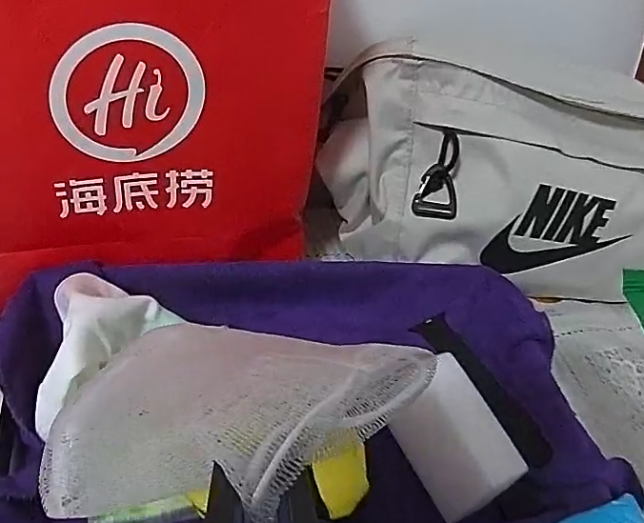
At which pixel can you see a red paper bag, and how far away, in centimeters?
(123,68), 28.7 centimeters

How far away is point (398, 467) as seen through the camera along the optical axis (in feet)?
1.042

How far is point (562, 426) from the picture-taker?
33.5 cm

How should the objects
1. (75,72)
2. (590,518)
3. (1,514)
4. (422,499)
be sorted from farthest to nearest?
(422,499), (75,72), (590,518), (1,514)

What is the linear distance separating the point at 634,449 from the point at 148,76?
1.298ft

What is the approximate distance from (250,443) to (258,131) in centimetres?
25.5

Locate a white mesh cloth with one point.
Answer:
(228, 411)

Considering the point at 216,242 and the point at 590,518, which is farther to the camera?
the point at 216,242

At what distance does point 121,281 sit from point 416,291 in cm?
20.5

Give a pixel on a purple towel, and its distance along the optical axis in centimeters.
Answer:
(266, 296), 39.4 centimeters

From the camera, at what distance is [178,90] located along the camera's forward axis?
30.6 cm

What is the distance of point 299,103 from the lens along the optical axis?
13.25 inches

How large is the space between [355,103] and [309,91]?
4.23 inches

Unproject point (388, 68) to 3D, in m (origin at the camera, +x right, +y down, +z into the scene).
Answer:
(0.049, -0.139, 0.404)

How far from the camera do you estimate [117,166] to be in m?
0.324

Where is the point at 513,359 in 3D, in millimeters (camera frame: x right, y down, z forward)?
(132, 64, 380)

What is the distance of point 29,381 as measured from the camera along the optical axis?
0.289 metres

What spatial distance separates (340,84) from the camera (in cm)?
45.6

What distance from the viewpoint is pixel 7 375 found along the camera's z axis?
0.276 m
